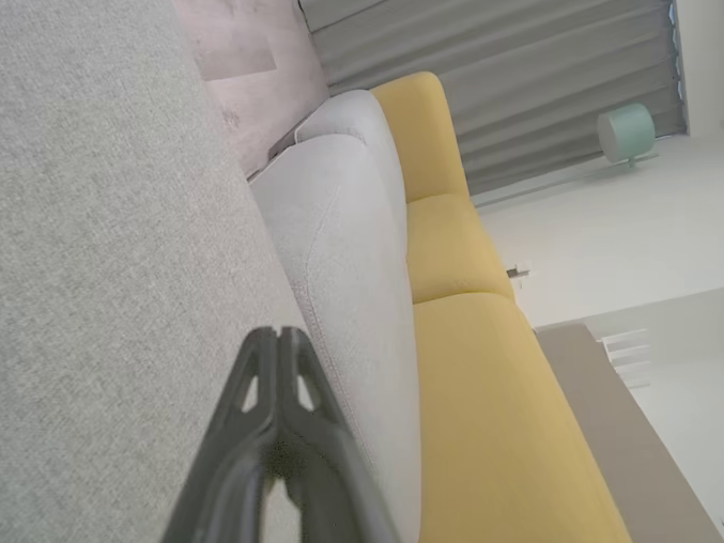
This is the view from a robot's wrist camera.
foreground pick, the spot at (178, 239) vs the spot at (481, 505) = The spot at (178, 239)
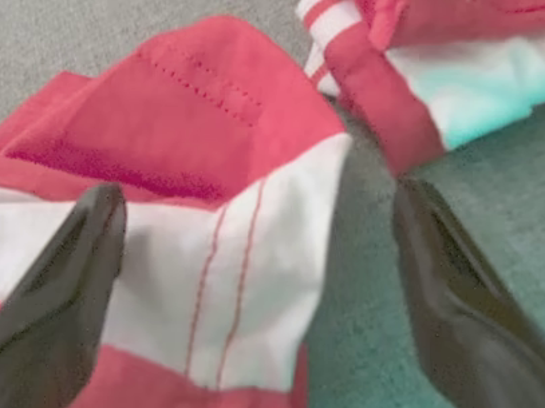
foreground pick, the spot at (106, 268) vs the spot at (391, 183) = The spot at (106, 268)
